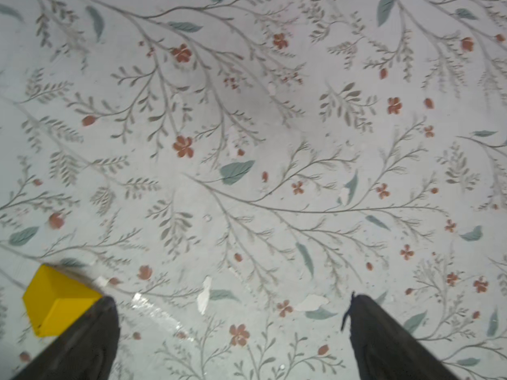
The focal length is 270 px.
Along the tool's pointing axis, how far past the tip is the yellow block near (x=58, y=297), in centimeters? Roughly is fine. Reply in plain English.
Looking down the gripper's axis, the fingertips are behind the yellow block near (x=58, y=297) by 7 cm.
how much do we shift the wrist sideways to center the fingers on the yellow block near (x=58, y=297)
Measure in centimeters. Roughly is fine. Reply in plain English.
The sideways correction needed to align the end effector with the yellow block near (x=58, y=297) is 13 cm to the left.
